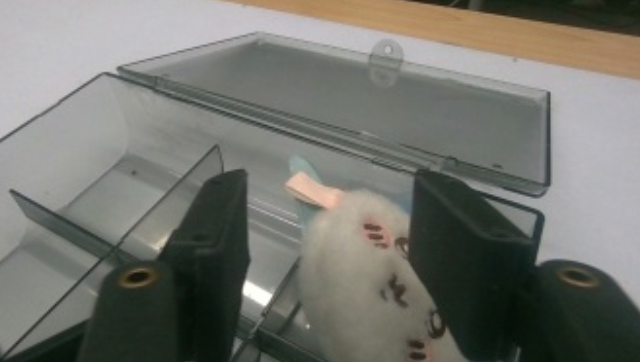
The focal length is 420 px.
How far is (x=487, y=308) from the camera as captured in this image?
0.074m

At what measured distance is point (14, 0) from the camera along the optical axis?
0.353m

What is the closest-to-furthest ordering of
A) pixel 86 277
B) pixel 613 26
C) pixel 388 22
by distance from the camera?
pixel 86 277 → pixel 388 22 → pixel 613 26

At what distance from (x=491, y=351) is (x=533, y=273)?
1.7 centimetres

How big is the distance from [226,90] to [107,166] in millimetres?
82

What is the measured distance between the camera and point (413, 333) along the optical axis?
4.34 inches

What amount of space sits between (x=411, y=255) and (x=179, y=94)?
0.112 m

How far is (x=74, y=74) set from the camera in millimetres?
265

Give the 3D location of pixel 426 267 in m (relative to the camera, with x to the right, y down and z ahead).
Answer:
(0.023, 0.019, 0.095)

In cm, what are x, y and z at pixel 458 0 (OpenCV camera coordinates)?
(52.6, -69.3, 166.3)

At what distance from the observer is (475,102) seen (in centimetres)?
23.4

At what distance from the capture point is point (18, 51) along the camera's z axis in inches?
11.38

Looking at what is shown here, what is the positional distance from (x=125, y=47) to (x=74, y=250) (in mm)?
178

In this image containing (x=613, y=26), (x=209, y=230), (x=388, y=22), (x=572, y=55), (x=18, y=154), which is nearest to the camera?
(x=209, y=230)

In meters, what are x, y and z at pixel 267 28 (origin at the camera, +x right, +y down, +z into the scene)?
(-0.039, -0.111, 0.303)

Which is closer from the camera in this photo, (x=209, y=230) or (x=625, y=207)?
(x=209, y=230)

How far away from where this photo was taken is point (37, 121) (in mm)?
158

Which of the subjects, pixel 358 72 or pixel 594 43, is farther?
pixel 594 43

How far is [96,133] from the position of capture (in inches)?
7.26

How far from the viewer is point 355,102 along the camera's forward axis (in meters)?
0.237

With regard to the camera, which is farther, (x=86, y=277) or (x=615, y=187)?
(x=615, y=187)

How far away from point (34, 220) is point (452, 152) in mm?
191

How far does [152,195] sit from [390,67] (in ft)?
0.511
